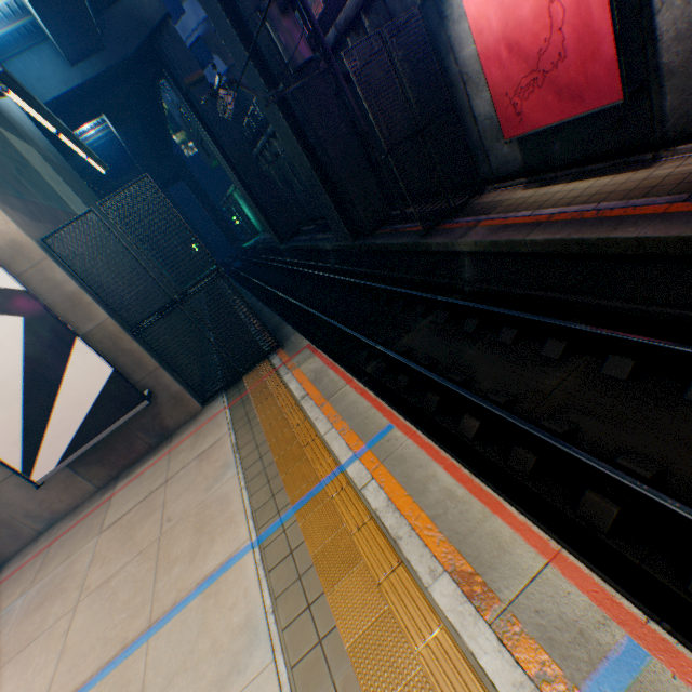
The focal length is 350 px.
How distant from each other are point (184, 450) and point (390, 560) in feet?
19.1

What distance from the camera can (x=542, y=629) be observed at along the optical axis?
2443 mm

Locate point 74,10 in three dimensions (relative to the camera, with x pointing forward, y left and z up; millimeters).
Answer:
(15523, 12200, 15063)

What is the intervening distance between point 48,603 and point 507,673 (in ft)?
23.9

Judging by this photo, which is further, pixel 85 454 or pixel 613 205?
pixel 85 454

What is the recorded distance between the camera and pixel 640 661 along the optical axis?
211 centimetres

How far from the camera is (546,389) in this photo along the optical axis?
5.46 metres

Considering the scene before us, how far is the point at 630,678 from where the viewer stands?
2.08 meters

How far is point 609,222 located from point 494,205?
378 cm

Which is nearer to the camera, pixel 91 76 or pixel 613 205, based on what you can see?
pixel 613 205

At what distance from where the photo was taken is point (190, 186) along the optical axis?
56.0 meters

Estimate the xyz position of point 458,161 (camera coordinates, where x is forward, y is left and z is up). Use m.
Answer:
(10.81, -3.53, 5.76)

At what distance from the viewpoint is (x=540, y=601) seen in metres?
2.57

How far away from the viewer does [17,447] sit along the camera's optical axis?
675 cm

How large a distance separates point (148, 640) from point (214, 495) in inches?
74.5

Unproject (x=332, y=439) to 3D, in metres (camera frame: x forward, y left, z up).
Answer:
(5.26, 0.21, -1.42)

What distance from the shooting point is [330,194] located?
13.7m

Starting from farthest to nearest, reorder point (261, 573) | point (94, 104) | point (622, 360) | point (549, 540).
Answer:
point (94, 104) > point (622, 360) > point (261, 573) > point (549, 540)

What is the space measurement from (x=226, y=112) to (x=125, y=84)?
57.4 ft

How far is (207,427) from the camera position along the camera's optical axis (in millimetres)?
7879

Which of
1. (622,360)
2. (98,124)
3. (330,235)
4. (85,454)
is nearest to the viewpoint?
(622,360)

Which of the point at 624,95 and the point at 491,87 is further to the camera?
the point at 491,87

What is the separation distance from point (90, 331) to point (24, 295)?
141 cm
